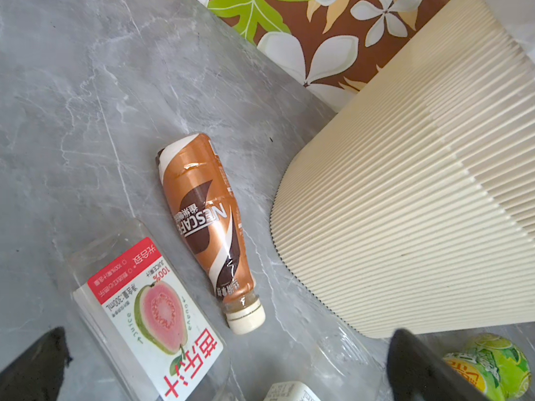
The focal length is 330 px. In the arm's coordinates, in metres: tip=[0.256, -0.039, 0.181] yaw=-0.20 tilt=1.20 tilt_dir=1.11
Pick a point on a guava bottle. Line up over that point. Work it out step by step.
Guava bottle: pixel (157, 338)
Spot straight below the gripper: (80, 397)
Offset right in the picture ≈ 0.029 m
Offset up in the picture ≈ 0.027 m
Picture right, in the arm's axes = (cos(yaw), sin(yaw)) = (cos(-0.20), sin(-0.20)) = (0.980, -0.199)
Picture up, in the arm's axes = (-sin(yaw), cos(yaw)) = (0.199, 0.980)
Move = offset right · picture right + offset up · picture up = 0.029 · (0.980, -0.199) + 0.027 · (0.199, 0.980) = (0.034, 0.021) m
Target = tip + move = (0.256, -0.039) + (0.034, 0.021) = (0.290, -0.018) m
Length of the move = √(0.034² + 0.021²) = 0.040 m
Lined up already (within 0.02 m)? 0.040 ≥ 0.02, so no
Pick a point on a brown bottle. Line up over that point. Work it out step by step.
Brown bottle: pixel (199, 194)
Spot straight below the gripper: (80, 397)
Offset right in the picture ≈ 0.049 m
Offset up in the picture ≈ 0.130 m
Picture right, in the arm's axes = (cos(yaw), sin(yaw)) = (cos(-0.20), sin(-0.20)) = (0.980, -0.199)
Picture up, in the arm's axes = (-sin(yaw), cos(yaw)) = (0.199, 0.980)
Move = offset right · picture right + offset up · picture up = 0.049 · (0.980, -0.199) + 0.130 · (0.199, 0.980) = (0.074, 0.118) m
Target = tip + move = (0.256, -0.039) + (0.074, 0.118) = (0.330, 0.079) m
Length of the move = √(0.074² + 0.118²) = 0.139 m
Lined up already (within 0.02 m)? 0.139 ≥ 0.02, so no
